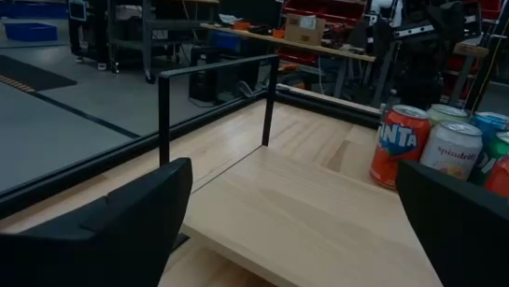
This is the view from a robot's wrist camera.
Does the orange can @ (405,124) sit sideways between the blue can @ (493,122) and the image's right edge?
no
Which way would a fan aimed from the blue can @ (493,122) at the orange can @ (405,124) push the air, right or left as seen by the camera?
left
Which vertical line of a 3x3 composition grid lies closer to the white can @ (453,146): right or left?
right
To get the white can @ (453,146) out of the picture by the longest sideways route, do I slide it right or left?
left
